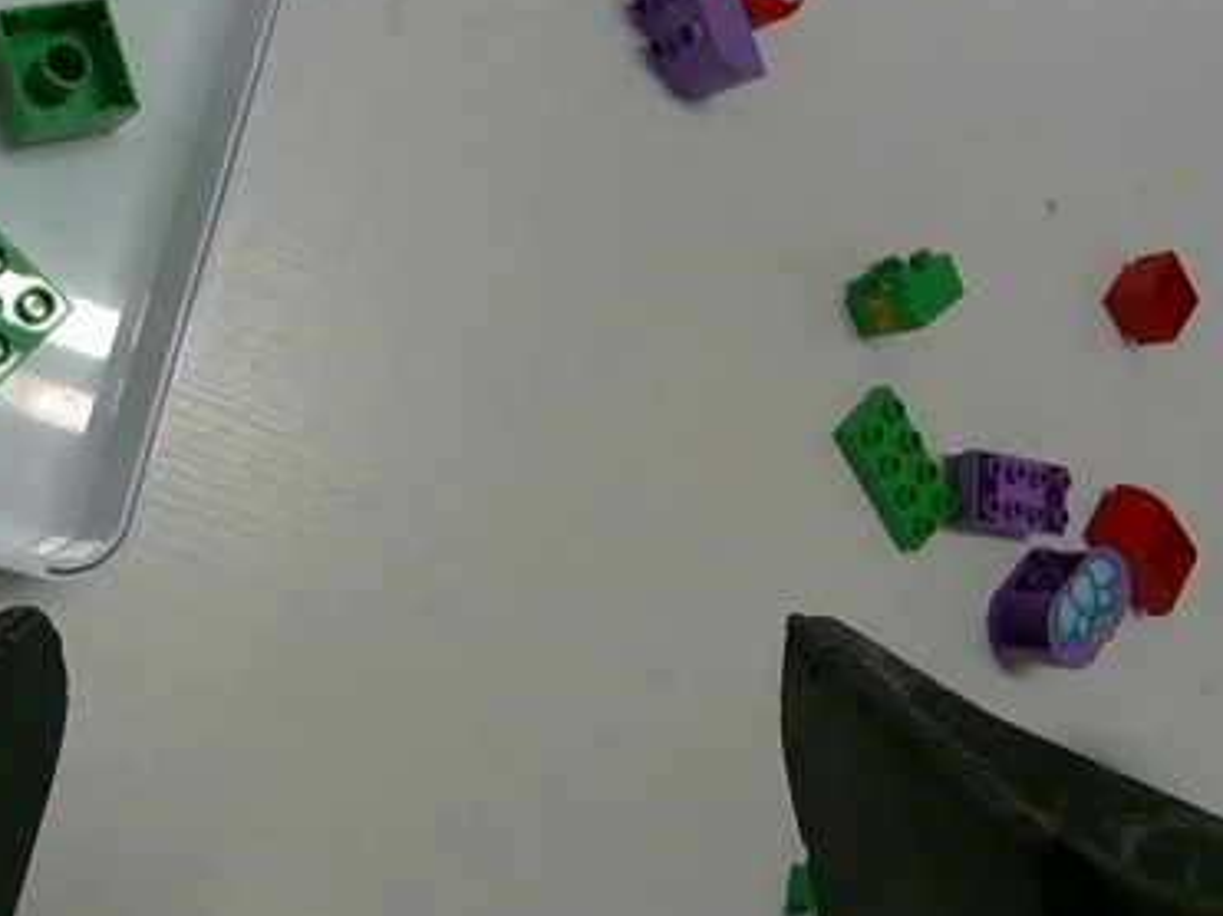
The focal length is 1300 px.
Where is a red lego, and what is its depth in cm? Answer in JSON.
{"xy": [1135, 518], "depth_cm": 60.5}
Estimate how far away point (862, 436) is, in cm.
52.3
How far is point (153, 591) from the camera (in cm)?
38.2
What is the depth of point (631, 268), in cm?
47.5
